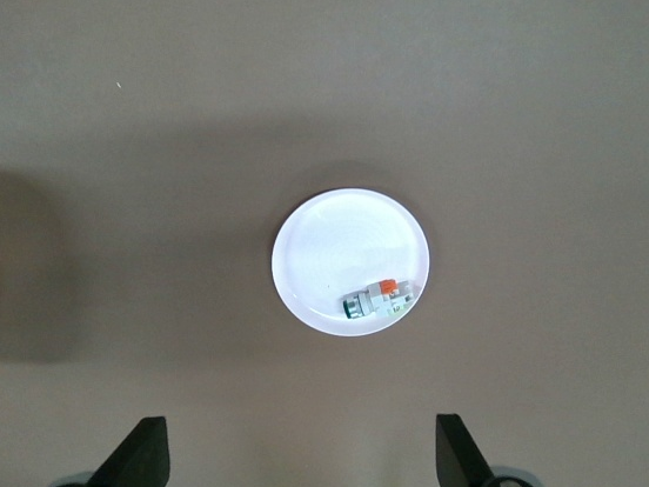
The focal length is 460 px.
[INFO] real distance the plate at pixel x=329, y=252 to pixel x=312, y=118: 15.5 cm
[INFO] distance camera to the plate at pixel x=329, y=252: 54.4 cm
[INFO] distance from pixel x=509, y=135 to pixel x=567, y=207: 11.3 cm
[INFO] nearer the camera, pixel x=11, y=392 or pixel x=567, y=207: pixel x=567, y=207
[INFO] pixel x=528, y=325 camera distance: 57.3 cm
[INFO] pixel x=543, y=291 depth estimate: 55.9 cm
